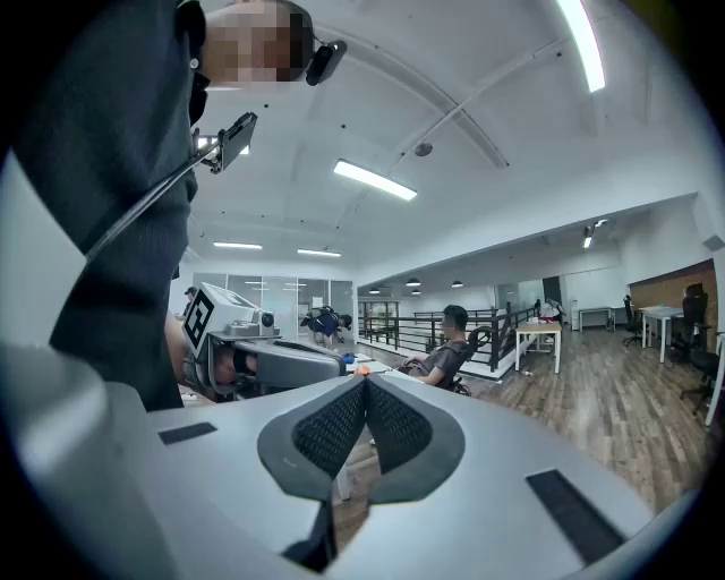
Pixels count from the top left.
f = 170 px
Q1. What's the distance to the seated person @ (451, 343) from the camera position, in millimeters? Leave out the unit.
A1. 1286

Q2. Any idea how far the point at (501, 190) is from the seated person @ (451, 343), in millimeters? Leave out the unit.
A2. 2610

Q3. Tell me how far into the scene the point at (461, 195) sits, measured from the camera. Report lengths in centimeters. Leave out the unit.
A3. 270.0

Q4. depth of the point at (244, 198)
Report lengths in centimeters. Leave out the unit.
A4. 297.2

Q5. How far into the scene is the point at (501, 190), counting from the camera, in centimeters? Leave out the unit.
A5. 209.0

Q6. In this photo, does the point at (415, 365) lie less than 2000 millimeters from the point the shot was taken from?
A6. Yes.

